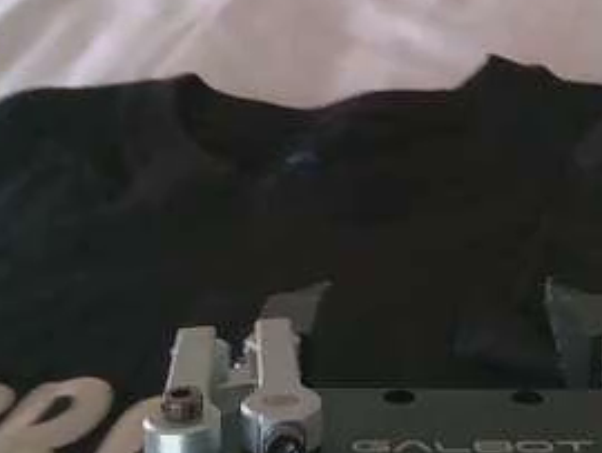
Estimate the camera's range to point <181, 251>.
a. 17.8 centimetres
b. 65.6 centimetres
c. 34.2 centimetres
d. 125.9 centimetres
c.
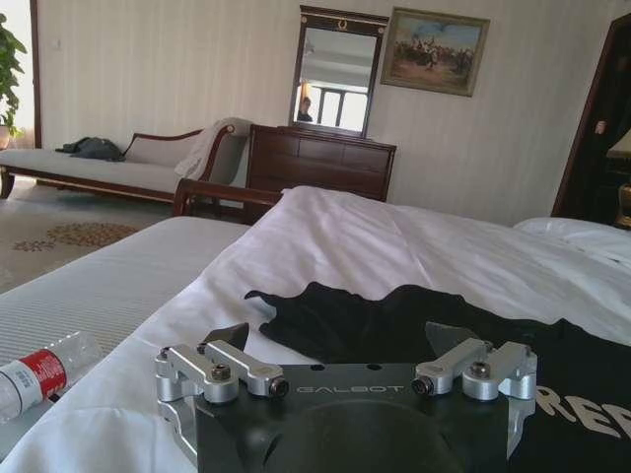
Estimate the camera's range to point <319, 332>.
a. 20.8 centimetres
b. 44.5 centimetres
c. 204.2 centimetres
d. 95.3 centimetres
b.
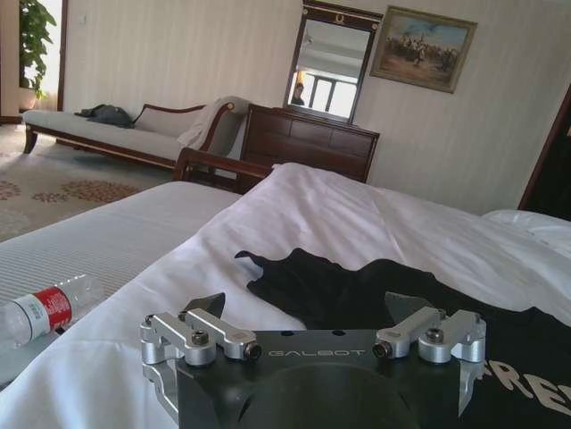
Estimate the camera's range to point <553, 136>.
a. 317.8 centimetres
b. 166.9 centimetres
a.
